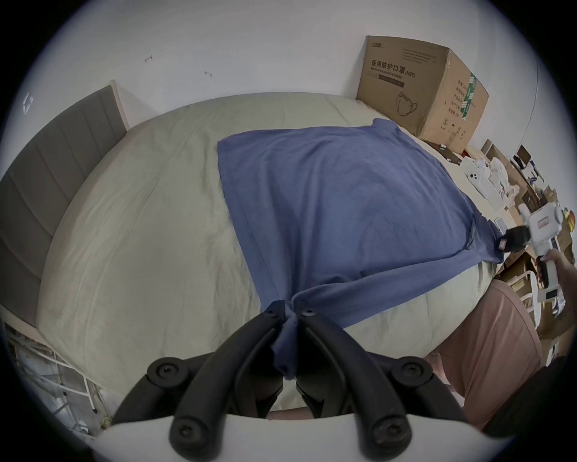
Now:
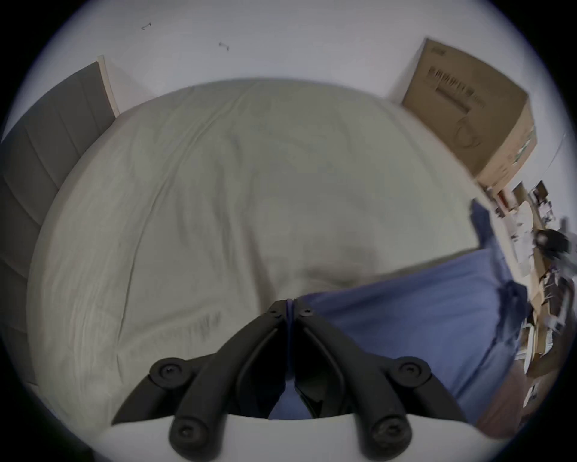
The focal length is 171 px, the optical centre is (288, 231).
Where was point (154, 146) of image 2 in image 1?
[169, 138]
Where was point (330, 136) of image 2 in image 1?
[274, 120]
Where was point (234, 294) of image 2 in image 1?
[212, 173]
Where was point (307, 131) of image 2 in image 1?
[260, 119]
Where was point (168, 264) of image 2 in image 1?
[181, 172]
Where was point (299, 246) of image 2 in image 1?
[245, 157]
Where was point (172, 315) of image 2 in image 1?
[180, 187]
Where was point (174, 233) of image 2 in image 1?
[185, 162]
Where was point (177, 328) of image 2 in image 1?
[181, 191]
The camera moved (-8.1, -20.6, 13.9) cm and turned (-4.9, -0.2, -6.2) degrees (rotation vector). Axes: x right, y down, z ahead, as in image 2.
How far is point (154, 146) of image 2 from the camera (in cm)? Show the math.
Same point in image 1: (169, 138)
Lens distortion: too large to triangulate
Depth by eye: about 23.9 cm
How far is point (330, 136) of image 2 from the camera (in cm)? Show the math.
Same point in image 1: (274, 120)
Lens distortion: too large to triangulate
Depth by eye: about 28.3 cm
